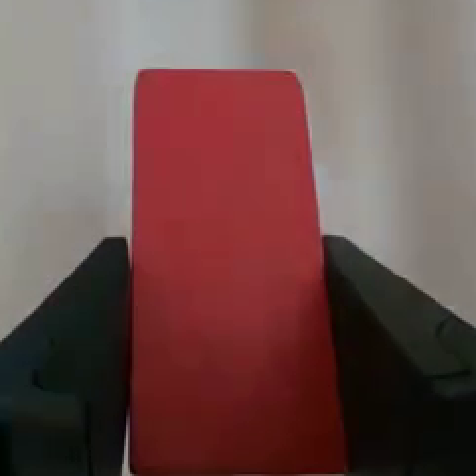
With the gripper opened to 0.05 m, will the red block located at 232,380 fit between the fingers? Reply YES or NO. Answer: YES.
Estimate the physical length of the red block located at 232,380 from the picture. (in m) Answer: 0.061 m.
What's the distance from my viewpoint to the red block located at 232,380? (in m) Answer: 0.085 m.
